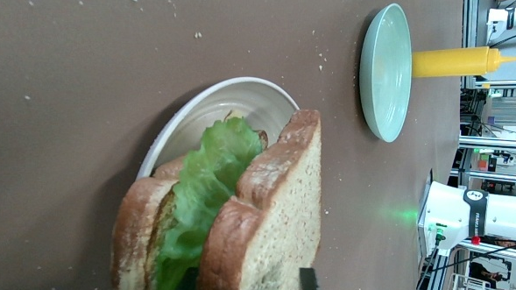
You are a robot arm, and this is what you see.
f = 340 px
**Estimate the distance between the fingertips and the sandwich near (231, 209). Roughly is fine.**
approx. 5 centimetres

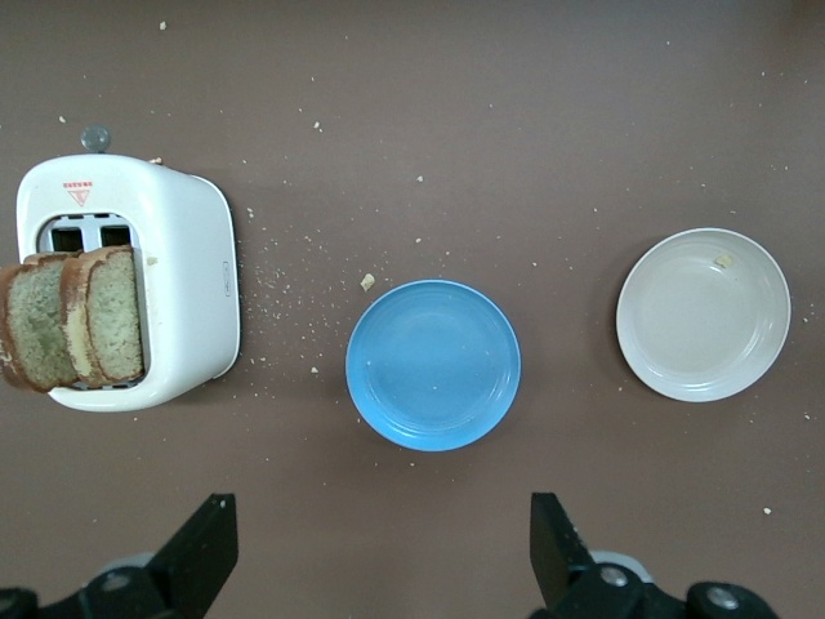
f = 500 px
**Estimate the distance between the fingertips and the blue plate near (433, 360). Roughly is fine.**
approx. 42 centimetres

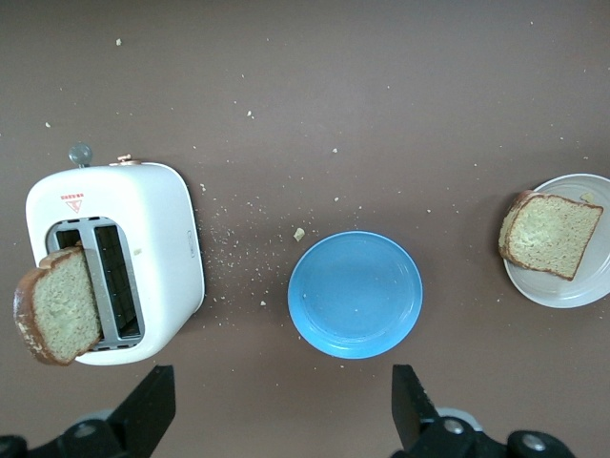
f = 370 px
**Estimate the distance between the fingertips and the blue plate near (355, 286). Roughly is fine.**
approx. 40 centimetres

